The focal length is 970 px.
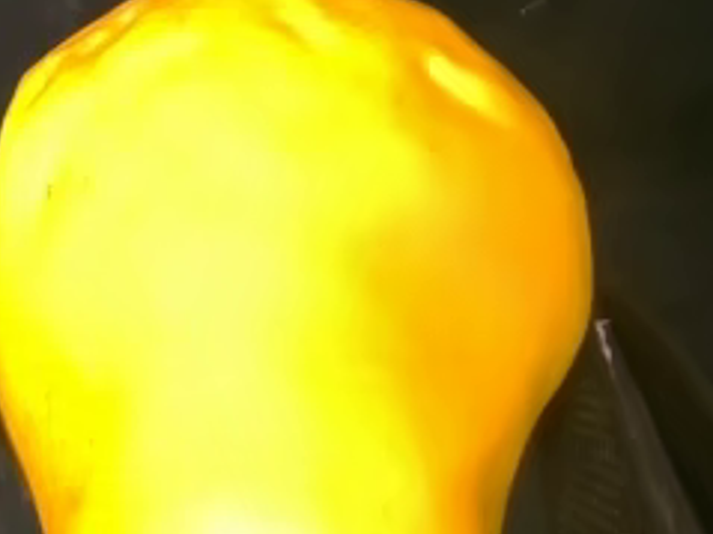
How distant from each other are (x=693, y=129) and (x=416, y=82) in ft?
0.23

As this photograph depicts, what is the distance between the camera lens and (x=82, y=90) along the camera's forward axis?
8.7 cm

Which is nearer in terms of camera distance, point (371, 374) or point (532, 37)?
point (371, 374)

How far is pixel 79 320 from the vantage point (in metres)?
0.08

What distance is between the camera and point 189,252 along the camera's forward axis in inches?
3.09

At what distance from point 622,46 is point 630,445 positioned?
64 mm

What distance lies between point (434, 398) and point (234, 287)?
19 mm

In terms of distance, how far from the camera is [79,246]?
82 millimetres

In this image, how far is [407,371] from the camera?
3.14 inches

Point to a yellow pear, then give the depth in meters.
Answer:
[264, 368], 0.075 meters

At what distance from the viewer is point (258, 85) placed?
0.08 meters

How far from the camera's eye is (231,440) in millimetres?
73

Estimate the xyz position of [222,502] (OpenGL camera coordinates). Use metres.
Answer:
(-0.010, -0.017, -0.071)

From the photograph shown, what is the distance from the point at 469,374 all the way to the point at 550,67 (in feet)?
0.22

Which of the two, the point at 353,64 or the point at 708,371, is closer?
the point at 353,64

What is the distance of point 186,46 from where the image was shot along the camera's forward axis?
0.09 meters

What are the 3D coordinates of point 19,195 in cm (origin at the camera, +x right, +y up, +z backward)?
(-3.1, 0.7, -8.7)
